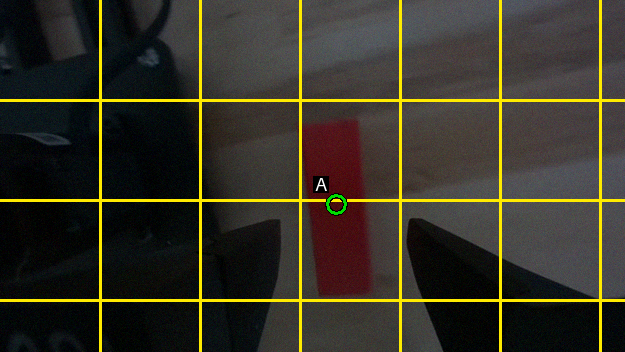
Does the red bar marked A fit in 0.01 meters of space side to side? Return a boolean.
False
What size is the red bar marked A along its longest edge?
0.093 meters.
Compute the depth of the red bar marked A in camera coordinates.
0.162 meters.
